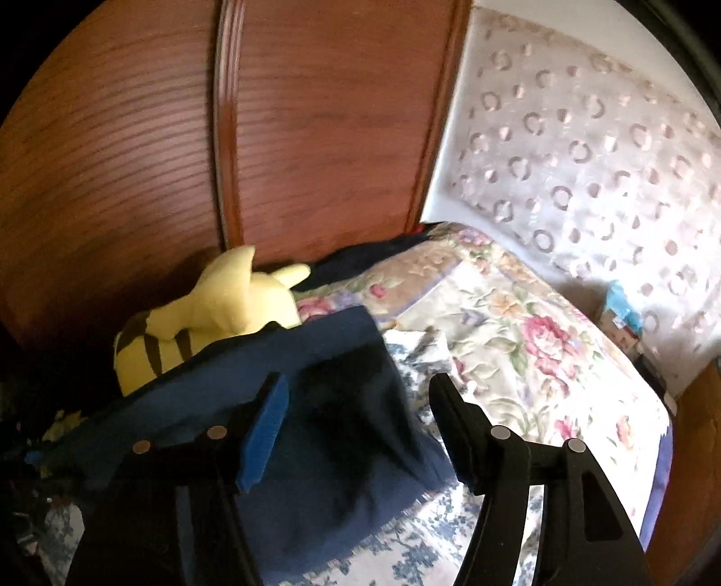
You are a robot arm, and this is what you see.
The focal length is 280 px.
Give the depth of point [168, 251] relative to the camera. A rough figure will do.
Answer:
60 centimetres
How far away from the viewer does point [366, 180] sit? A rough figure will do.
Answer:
93 centimetres
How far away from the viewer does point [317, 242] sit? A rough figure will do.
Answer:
97 centimetres
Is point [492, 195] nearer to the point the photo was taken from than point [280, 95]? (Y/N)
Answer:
N
